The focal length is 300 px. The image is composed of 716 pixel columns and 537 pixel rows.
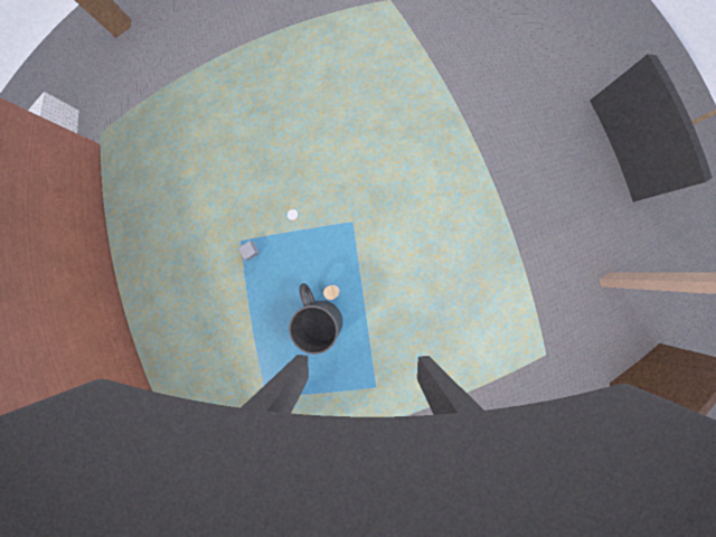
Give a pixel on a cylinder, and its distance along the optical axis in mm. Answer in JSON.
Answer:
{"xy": [331, 292], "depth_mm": 510}

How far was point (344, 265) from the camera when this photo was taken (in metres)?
0.546

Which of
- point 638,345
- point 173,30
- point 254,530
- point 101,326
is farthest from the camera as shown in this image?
point 173,30

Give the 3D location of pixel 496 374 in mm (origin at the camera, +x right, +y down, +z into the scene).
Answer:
(273, 209, 533)

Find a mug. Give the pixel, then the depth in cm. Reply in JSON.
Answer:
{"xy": [314, 323], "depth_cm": 54.3}

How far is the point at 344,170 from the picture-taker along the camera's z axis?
54.8 cm

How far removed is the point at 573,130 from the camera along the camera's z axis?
4.454ft

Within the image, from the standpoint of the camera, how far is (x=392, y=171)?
1.788 feet

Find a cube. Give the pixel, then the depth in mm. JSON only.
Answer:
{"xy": [248, 251], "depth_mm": 527}

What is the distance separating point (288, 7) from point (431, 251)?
78.30 inches

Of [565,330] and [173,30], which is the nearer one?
[565,330]

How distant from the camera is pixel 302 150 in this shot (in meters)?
0.552

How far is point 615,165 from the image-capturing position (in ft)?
4.405

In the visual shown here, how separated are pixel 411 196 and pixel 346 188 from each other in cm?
12.0

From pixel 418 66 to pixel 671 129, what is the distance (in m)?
1.534

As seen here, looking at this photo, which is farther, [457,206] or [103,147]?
[103,147]

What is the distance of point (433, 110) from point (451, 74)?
1191 millimetres

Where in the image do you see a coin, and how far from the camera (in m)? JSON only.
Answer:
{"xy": [292, 215], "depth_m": 0.549}

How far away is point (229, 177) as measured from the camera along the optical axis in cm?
55.7

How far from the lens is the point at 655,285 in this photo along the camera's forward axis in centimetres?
91.5

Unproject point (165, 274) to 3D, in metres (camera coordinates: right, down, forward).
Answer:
(-0.414, 0.013, 0.561)
